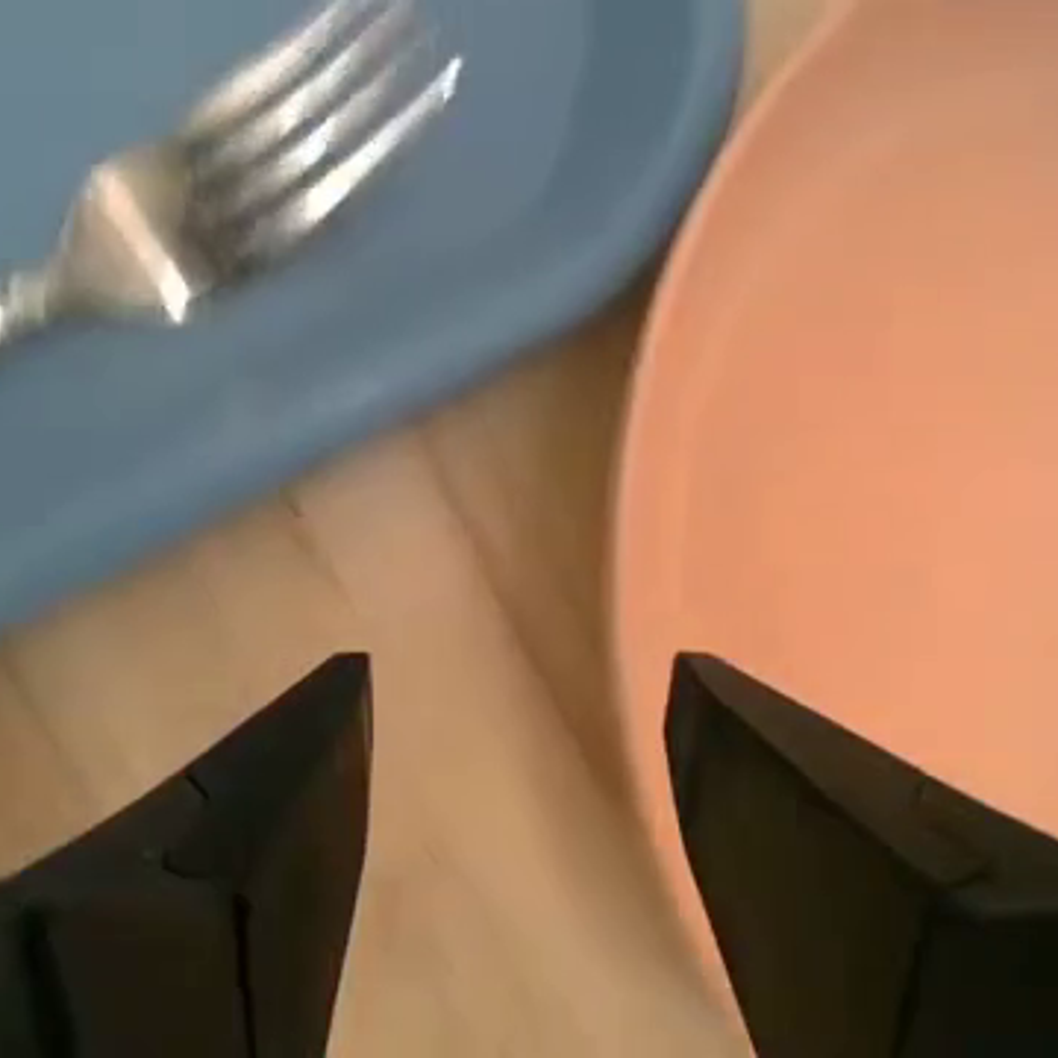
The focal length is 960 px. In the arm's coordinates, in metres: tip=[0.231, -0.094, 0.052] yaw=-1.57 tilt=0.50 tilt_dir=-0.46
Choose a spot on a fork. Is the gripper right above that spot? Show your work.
Fork: pixel (201, 204)
Spot straight below the gripper: (385, 661)
Offset right in the image ≈ -0.038 m
Offset up in the image ≈ 0.085 m
Image right, in the arm's axes = (cos(yaw), sin(yaw)) = (cos(-1.57), sin(-1.57)) = (0.001, -1.000)
Image up, in the arm's axes = (-sin(yaw), cos(yaw)) = (1.000, 0.001)
Move = offset right * image right + offset up * image up = -0.038 * (0.001, -1.000) + 0.085 * (1.000, 0.001) = (0.085, 0.038) m
Goal = tip + move = (0.231, -0.094) + (0.085, 0.038) = (0.316, -0.056) m
Length of the move = sqrt(0.085^2 + 0.038^2) = 0.093 m
Lined up (within 0.02 m)? 0.093 >= 0.02, so no
